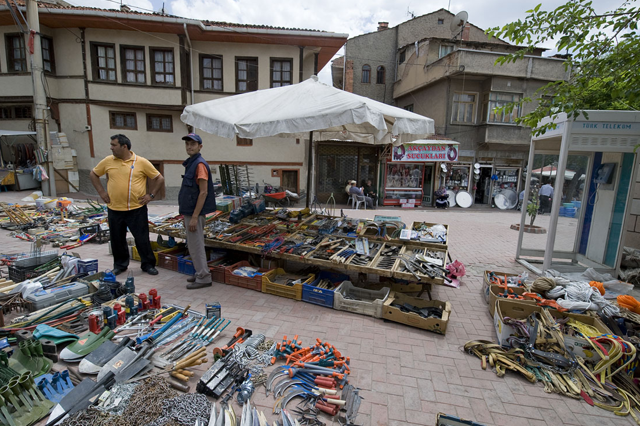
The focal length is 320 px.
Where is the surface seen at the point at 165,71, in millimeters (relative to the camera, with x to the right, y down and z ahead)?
(-7288, -6669, 15471)

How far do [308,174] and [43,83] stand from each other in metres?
13.9

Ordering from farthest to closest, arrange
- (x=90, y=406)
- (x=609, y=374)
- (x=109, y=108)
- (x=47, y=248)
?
(x=109, y=108), (x=47, y=248), (x=609, y=374), (x=90, y=406)

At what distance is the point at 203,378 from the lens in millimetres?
2713

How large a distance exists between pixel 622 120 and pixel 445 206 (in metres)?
12.7

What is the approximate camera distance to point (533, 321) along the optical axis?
3.55 meters

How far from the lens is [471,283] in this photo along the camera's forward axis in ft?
18.7

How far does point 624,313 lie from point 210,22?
56.1 ft

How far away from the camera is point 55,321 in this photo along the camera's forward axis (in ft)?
11.9

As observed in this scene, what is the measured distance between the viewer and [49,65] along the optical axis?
1491 cm

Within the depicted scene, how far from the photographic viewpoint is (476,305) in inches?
188

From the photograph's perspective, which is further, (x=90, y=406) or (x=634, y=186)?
(x=634, y=186)

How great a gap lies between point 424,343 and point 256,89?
14.9 metres

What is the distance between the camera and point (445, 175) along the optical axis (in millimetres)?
18082

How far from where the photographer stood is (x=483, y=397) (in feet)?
9.28

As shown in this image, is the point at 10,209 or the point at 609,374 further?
the point at 10,209

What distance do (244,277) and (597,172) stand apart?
7365 mm

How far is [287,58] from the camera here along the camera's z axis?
52.3 ft

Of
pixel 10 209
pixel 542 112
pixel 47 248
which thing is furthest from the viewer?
pixel 10 209

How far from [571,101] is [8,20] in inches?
822

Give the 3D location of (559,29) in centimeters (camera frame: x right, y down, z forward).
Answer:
(342, -262, 456)

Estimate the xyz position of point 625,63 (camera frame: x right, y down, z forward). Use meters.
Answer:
(3.84, -1.87, 3.99)

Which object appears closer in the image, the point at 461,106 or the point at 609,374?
the point at 609,374
